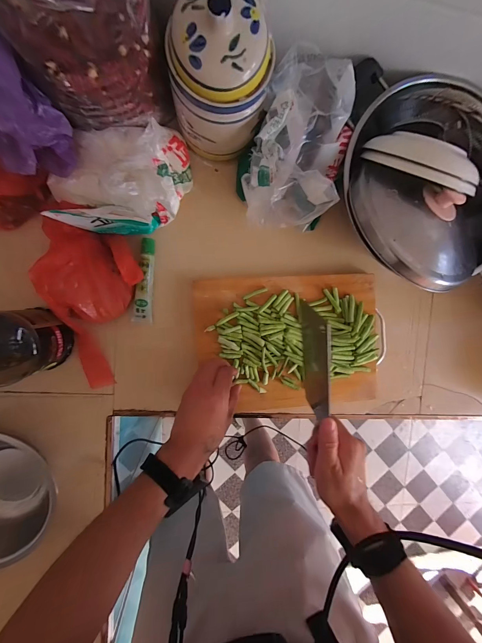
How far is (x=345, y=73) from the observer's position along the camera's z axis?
1.178ft

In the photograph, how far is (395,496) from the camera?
4.495 feet

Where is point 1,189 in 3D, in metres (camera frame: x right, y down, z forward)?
(-0.333, -0.184, 0.373)

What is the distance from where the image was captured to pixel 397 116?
0.45 metres

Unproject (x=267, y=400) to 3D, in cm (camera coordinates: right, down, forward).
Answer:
(4.8, 14.5, 49.0)

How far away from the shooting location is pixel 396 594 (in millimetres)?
315

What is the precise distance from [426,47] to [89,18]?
18.88 inches

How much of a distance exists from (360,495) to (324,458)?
0.07 meters

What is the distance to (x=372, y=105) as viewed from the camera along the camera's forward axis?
0.40 m

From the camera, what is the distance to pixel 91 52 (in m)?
0.29

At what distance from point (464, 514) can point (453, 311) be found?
1551mm

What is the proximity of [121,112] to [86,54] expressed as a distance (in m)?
0.07

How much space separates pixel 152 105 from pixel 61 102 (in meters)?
0.12

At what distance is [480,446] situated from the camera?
1.42 metres

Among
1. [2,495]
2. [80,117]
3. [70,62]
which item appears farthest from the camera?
[2,495]

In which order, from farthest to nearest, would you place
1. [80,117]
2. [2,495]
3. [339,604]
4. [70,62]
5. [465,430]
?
[465,430] > [2,495] > [339,604] > [80,117] > [70,62]

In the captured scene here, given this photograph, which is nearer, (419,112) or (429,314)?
(419,112)

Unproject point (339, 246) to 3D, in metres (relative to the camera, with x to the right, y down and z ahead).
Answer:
(0.186, -0.142, 0.510)

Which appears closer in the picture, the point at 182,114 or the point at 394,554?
the point at 394,554

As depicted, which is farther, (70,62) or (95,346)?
(95,346)

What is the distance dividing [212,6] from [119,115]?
167mm

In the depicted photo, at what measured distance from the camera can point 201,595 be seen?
0.46m

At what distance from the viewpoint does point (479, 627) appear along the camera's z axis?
1.30 m
